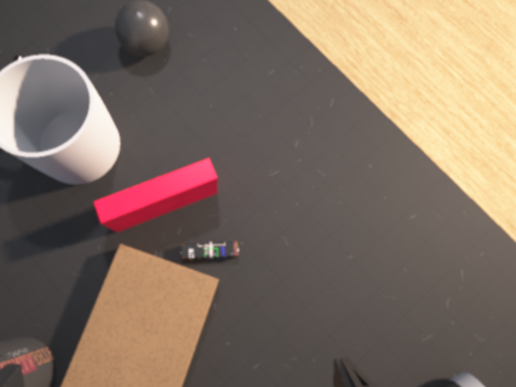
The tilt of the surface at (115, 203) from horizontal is 0°.
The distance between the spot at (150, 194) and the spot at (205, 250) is 82 mm.
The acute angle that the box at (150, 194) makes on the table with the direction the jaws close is 21°.
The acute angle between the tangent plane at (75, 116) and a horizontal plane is 1°.
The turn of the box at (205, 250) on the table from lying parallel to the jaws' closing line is 2°.
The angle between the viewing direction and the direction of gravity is 14°.
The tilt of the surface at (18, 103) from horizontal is 89°.
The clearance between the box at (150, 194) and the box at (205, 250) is 36 mm.
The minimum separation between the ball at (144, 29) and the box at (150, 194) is 144 mm.
